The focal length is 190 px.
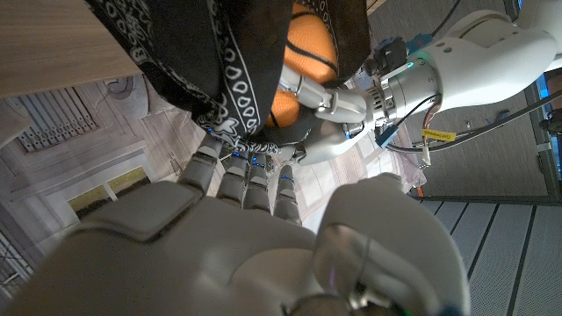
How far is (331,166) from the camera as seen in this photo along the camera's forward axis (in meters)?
0.757

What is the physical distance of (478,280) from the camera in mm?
1227

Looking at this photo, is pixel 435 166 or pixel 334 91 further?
pixel 435 166

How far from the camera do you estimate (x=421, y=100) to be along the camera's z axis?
0.229 metres

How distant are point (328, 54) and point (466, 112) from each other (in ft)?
6.765

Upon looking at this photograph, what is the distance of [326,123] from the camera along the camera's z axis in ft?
0.810

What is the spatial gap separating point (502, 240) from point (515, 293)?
429 mm

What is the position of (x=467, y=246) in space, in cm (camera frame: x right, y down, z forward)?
(137.2, 56.2, 146.3)

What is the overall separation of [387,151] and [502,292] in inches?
42.28

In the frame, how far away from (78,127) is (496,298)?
1.979 metres

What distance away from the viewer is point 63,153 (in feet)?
1.531

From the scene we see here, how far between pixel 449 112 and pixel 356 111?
6.708ft

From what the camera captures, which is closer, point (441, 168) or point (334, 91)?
point (334, 91)

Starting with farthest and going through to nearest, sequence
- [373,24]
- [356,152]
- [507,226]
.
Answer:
[373,24]
[507,226]
[356,152]

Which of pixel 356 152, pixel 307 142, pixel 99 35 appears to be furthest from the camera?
pixel 356 152

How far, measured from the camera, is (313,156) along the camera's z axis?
0.260 metres

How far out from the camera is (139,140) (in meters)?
0.540

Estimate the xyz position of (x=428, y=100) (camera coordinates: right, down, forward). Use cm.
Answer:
(16.8, -7.0, 22.8)

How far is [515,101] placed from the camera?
1437 millimetres

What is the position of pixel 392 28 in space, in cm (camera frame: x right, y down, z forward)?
(98.7, -115.6, 178.9)

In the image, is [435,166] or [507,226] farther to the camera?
[435,166]

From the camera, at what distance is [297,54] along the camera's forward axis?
186 millimetres

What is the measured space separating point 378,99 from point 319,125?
7.6 cm
